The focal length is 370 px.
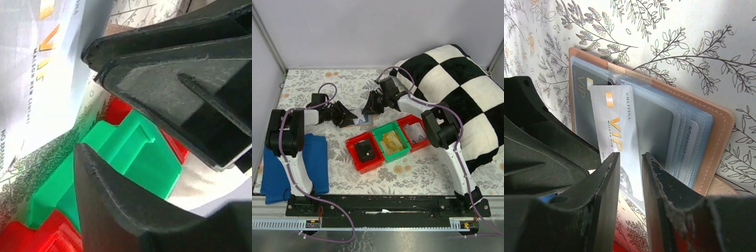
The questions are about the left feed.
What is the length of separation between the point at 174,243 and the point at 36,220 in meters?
0.227

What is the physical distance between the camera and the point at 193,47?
165 mm

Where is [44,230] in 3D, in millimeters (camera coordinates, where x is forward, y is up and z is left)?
(215, -61, 48)

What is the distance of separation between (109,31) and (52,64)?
0.088 m

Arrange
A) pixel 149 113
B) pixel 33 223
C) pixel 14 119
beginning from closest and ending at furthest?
pixel 14 119 → pixel 149 113 → pixel 33 223

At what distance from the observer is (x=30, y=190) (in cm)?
24.6

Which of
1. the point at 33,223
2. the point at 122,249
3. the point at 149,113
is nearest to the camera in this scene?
the point at 122,249

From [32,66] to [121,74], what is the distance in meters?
0.039

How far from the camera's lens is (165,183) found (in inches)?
13.32

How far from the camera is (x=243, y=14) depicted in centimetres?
20.0

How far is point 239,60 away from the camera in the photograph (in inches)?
6.66

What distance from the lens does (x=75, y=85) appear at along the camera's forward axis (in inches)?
7.27

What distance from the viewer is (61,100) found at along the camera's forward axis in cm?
17.7

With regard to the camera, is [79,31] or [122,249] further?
[79,31]

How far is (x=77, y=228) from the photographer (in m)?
0.231

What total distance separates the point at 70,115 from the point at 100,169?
0.302 feet

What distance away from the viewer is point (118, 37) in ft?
0.574

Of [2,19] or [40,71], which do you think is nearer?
[2,19]

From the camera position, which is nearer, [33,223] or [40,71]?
[40,71]

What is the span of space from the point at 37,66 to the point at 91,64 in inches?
1.63

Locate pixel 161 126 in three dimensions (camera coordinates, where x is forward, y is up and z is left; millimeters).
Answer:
(176, 0, -15)

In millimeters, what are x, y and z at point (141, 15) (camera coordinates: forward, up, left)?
(299, 88, -12)
